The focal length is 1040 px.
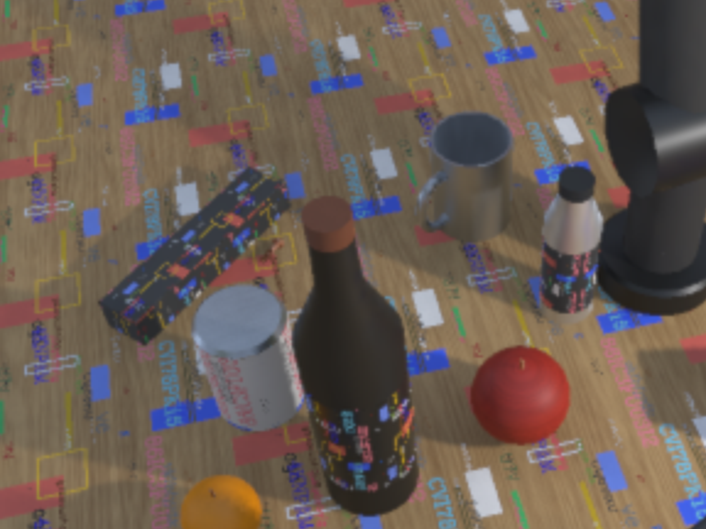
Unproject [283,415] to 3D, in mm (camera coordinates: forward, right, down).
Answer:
(872, -57, 126)

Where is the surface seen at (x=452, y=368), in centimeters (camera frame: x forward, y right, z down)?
(90.6, 8.7, 9.1)

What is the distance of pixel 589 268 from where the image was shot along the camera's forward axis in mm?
875

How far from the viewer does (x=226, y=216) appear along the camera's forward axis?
1008 mm

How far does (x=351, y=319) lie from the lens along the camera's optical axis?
2.174ft

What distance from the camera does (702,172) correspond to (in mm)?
808

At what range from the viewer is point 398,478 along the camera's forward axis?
789 millimetres

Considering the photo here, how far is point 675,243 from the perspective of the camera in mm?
881

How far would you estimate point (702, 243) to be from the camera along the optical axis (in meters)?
0.928

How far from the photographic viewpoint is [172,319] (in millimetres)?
974
